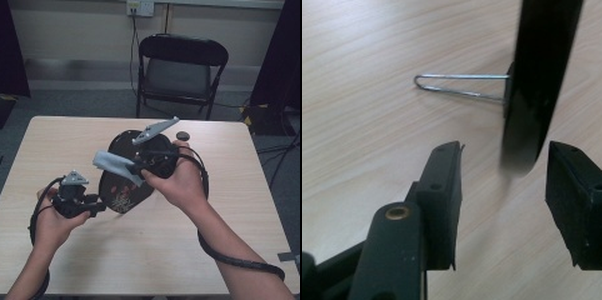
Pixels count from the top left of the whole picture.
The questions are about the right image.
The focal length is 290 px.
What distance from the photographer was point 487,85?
234mm

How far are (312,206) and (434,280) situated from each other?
82 millimetres

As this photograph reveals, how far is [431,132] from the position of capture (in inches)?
8.16

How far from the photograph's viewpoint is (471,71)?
0.239 meters

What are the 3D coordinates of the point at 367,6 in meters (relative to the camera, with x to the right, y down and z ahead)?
(-0.074, -0.126, 0.259)

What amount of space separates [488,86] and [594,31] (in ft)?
0.485

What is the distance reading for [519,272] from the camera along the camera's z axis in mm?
169

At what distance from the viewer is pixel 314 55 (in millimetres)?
226

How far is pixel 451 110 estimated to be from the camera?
0.716 feet

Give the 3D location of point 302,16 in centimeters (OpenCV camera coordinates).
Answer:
(-12.0, -10.8, 24.4)

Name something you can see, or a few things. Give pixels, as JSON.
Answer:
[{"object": "wire stand", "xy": [460, 85]}]

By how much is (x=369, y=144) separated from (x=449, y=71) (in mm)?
89

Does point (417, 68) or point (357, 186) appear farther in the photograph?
point (417, 68)

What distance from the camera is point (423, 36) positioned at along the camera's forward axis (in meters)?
0.251

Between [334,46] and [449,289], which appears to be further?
[334,46]

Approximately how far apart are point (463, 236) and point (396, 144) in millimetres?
75

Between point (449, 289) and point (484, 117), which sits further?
point (484, 117)

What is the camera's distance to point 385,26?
251 mm
